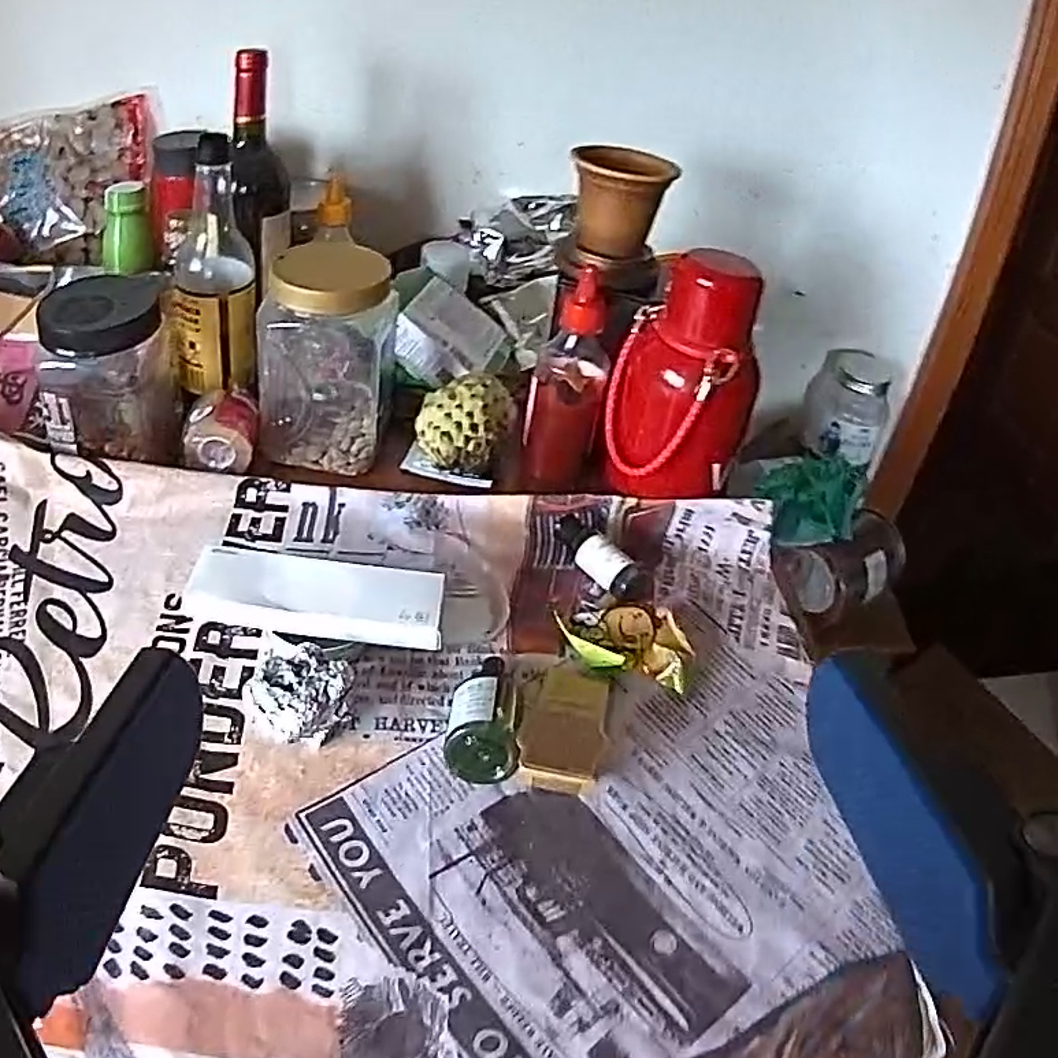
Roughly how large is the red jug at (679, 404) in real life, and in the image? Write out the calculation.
Real size ≈ 18.0 cm
Opposite edges: (658, 498), (716, 250)
Size in pixels = √((716 - 658)² + (498 - 250)²) = 255 px
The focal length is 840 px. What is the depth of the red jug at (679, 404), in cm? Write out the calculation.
Depth = focal length × real size / size in pixels = 840 × 18.0 / 255 = 59.3 cm
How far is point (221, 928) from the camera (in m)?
0.339
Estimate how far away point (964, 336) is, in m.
0.947
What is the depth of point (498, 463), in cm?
66.0
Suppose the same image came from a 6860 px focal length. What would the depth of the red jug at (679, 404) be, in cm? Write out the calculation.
Depth = focal length × real size / size in pixels = 6860 × 18.0 / 255 = 484.2 cm
